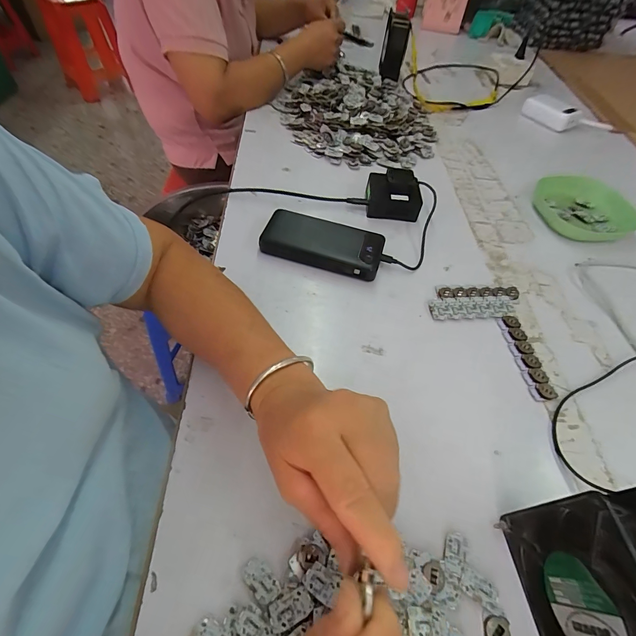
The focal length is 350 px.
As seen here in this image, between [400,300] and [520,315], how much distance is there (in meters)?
0.150

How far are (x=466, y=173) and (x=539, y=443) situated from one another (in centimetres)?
48.6

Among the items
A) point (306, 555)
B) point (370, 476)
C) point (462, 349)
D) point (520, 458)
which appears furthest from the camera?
point (462, 349)

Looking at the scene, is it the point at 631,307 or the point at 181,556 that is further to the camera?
the point at 631,307

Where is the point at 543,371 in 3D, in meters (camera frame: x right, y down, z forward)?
(0.251, 0.060, 0.394)

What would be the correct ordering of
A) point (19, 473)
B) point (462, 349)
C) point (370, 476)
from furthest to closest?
point (462, 349)
point (19, 473)
point (370, 476)

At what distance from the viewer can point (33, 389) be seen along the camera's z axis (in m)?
0.212

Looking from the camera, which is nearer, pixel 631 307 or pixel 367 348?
pixel 367 348

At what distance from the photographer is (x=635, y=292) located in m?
0.490

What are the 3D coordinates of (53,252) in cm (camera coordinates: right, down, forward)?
(-17.6, -4.4, 23.6)

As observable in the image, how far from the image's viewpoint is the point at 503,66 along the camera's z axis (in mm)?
936

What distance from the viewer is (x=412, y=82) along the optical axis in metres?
0.814

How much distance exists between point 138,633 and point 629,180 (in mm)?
1002

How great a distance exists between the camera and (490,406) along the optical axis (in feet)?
1.210

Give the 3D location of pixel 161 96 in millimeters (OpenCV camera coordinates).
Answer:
(-331, -467, 747)

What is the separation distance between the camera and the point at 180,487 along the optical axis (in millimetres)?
300

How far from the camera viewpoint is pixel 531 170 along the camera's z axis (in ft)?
2.482

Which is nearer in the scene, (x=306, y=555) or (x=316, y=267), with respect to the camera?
(x=306, y=555)

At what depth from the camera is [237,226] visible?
53.0cm

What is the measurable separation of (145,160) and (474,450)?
7.111 ft

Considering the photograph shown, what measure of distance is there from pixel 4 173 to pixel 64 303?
91 mm

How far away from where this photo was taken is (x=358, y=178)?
1.855 feet

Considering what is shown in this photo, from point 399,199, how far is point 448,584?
0.448 m
